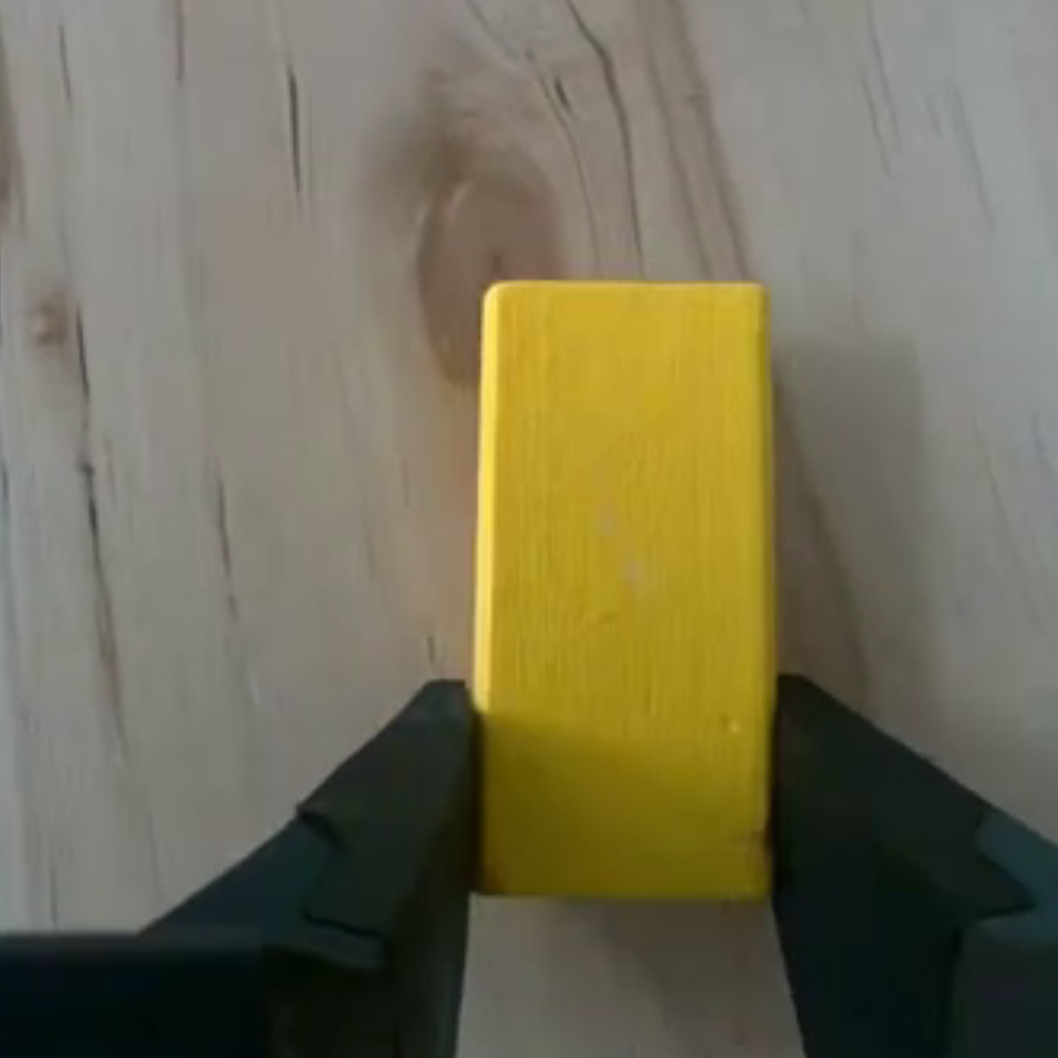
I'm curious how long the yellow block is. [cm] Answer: Approximately 5.8 cm.
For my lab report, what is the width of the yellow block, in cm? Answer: Approximately 2.8 cm.
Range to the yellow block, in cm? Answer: Approximately 9.6 cm.
